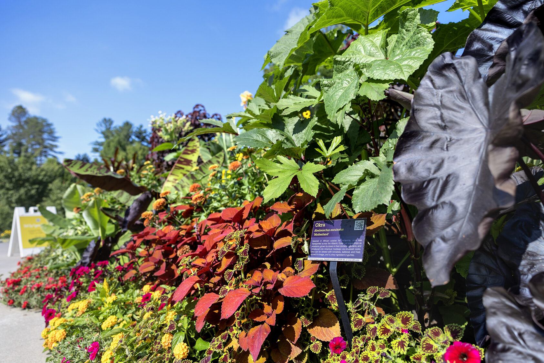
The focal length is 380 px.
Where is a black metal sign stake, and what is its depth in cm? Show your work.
Pixel: (341, 302)
Opposite edges: (331, 262), (351, 345)
Apparent span = √((351 − 331)² + (345 − 262)²) = 85 px
Actual span ≈ 25.4 cm
Distance from the camera = focal length × actual span / apparent span = 380 × 25.4 / 85 = 113.6 cm
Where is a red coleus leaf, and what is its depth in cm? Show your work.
Pixel: (296, 286)
Opposite edges: (278, 289), (313, 283)
Apparent span = √((313 − 278)² + (289 − 283)²) = 36 px
Actual span ≈ 10.6 cm
Distance from the camera = focal length × actual span / apparent span = 380 × 10.6 / 36 = 111.9 cm
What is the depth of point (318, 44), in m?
1.53
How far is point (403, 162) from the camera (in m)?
0.87
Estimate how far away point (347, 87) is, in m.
1.08
